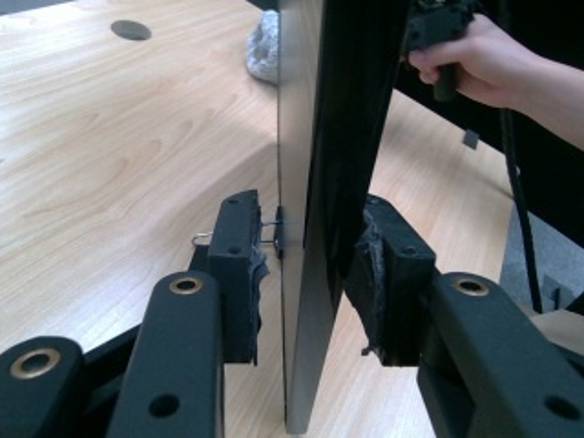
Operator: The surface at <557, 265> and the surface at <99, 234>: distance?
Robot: 1.763m.
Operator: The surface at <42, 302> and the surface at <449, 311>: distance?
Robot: 0.260m.
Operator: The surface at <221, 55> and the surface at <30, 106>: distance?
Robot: 0.251m.
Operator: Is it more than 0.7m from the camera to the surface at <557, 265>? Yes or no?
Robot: Yes.
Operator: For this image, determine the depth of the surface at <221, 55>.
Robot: 0.515m.
